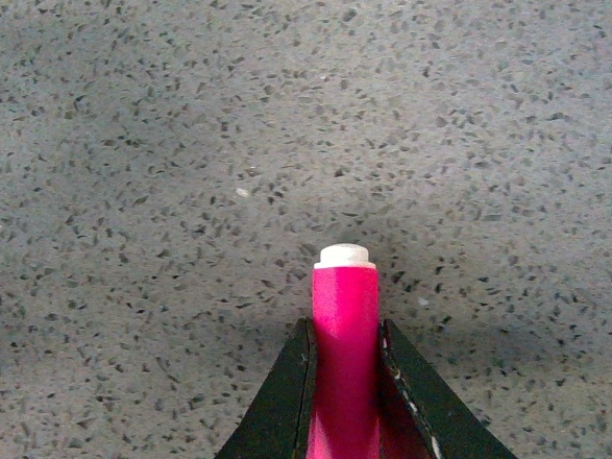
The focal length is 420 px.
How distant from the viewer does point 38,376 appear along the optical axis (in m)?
0.102

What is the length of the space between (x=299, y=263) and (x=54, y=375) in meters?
0.068

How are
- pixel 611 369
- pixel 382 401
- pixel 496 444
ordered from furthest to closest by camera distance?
1. pixel 611 369
2. pixel 382 401
3. pixel 496 444

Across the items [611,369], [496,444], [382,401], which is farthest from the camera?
[611,369]

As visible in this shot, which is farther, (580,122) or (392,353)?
(580,122)

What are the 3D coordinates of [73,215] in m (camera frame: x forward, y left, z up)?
(0.109, 0.062, 0.004)

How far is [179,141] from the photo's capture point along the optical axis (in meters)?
0.113

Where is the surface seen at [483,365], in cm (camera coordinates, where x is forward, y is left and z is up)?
(10.3, -4.4, -3.4)

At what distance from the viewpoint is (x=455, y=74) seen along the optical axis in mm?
116

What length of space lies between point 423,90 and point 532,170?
0.118 ft

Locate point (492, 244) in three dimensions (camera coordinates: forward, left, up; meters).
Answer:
(0.108, -0.048, -0.004)

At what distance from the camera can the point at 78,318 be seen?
10.4 centimetres

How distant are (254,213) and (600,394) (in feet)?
0.319

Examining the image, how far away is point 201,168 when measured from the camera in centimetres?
11.1

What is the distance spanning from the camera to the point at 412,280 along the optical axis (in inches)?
4.18

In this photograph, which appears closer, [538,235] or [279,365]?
[279,365]

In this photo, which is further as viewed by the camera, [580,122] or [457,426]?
[580,122]

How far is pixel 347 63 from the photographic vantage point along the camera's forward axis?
0.117 metres

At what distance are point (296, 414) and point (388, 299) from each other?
4.7 cm

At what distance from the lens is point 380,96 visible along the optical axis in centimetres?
11.5

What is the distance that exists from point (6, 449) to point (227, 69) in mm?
113

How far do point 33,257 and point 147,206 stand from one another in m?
0.033

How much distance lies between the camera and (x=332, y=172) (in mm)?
111
